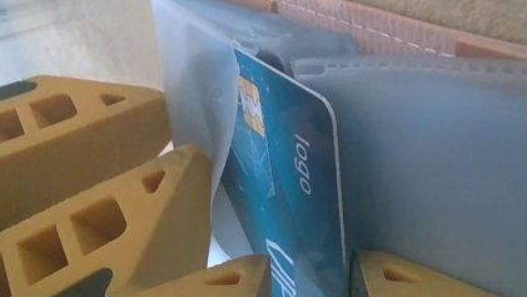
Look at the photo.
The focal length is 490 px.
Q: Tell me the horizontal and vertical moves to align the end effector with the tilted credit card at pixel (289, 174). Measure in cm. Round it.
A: Left by 0 centimeters, then up by 2 centimeters
